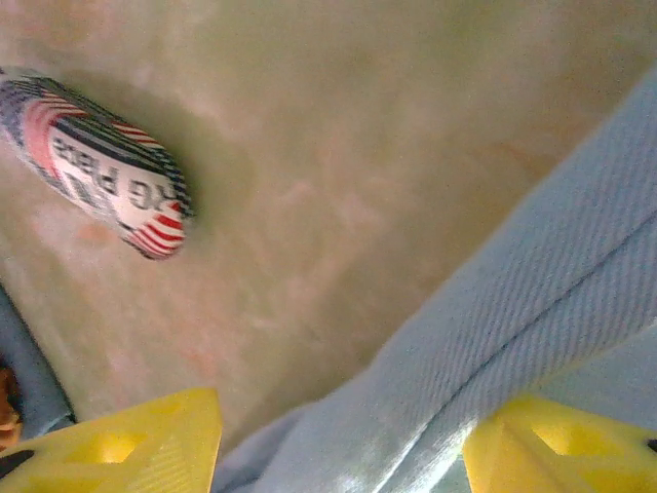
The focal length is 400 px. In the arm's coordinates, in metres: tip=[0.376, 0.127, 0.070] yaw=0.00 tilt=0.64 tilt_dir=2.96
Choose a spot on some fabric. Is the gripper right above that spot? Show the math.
Fabric: at (559, 287)
Spot straight below the gripper: (384, 358)
Gap right in the image ≈ 0.037 m
Gap up in the image ≈ 0.026 m
Image right, in the arm's axes = (cos(yaw), sin(yaw)) = (cos(0.00), sin(0.00)) = (1.000, 0.000)
Image up, in the arm's axes = (-sin(yaw), cos(yaw)) = (0.000, 1.000)
Move = gap right × image right + gap up × image up = 0.037 × (1.000, 0.000) + 0.026 × (0.000, 1.000) = (0.037, 0.026) m
Goal = tip + move = (0.376, 0.127) + (0.037, 0.026) = (0.413, 0.153) m
Distance to move = √(0.037² + 0.026²) = 0.045 m
Lined up (within 0.02 m)? 0.045 ≥ 0.02, so no
